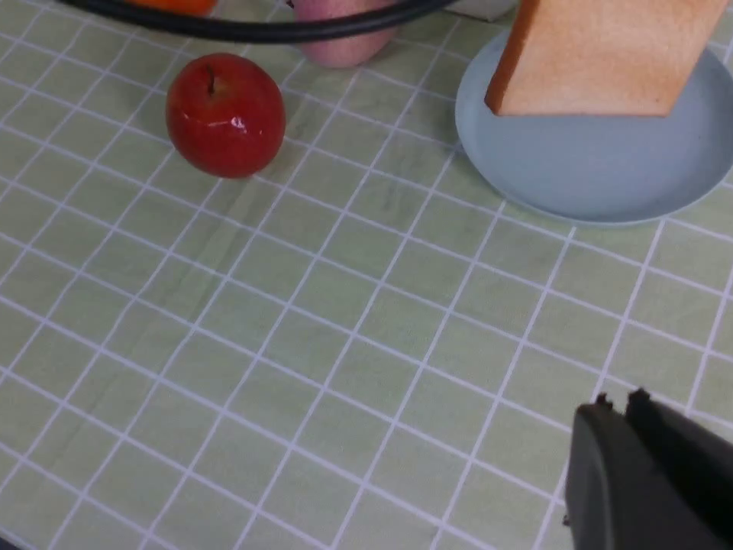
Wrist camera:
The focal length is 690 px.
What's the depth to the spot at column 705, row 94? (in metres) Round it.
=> 0.49 metres
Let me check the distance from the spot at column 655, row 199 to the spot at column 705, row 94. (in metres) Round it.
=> 0.09 metres
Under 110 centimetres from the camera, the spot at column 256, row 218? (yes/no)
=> yes
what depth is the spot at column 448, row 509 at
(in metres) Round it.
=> 0.38 metres
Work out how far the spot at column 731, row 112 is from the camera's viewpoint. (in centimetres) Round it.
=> 47 centimetres
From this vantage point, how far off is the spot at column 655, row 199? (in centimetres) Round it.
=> 45 centimetres
